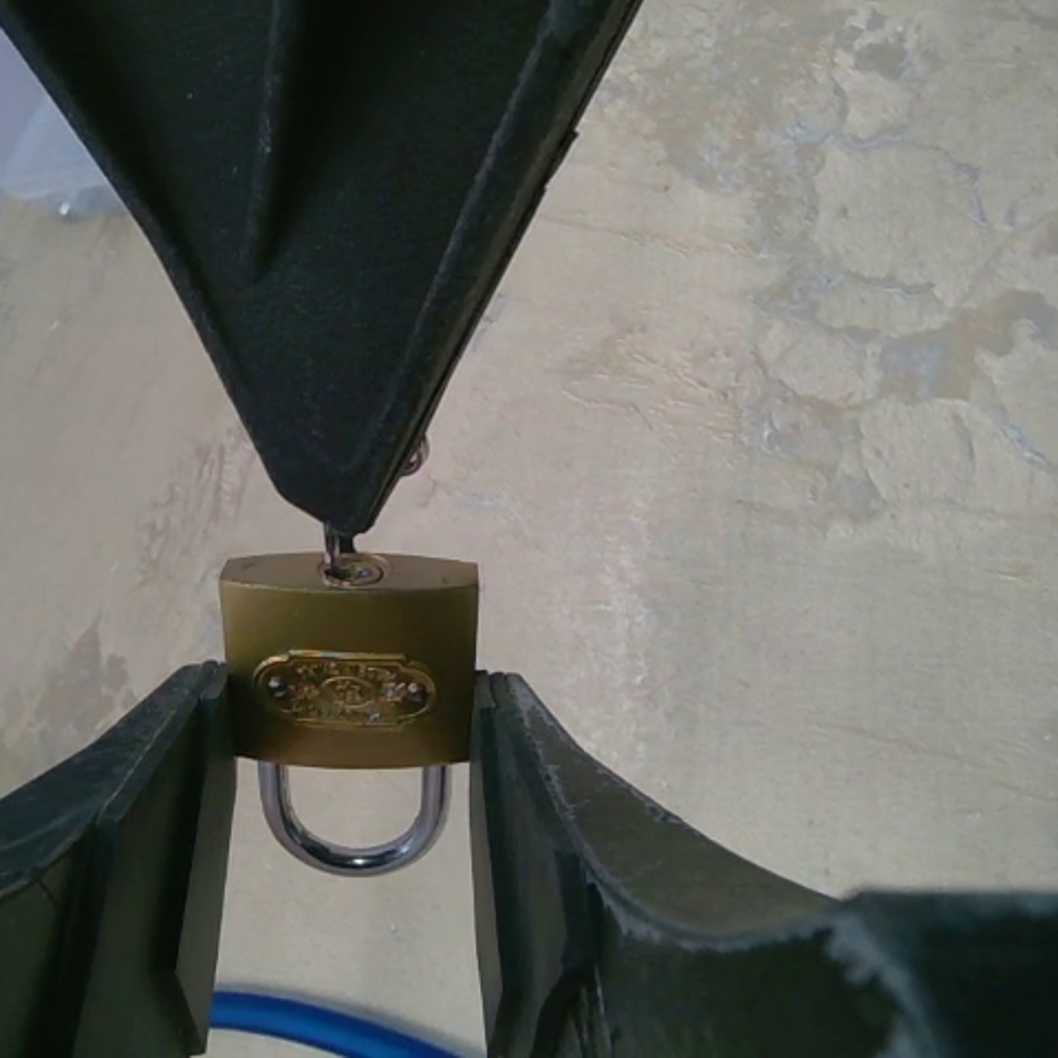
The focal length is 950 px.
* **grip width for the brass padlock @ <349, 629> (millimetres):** 35
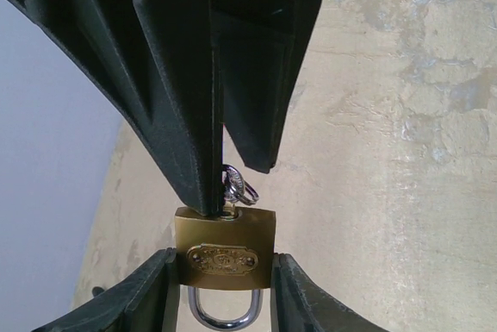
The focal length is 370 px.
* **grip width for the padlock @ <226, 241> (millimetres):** 35
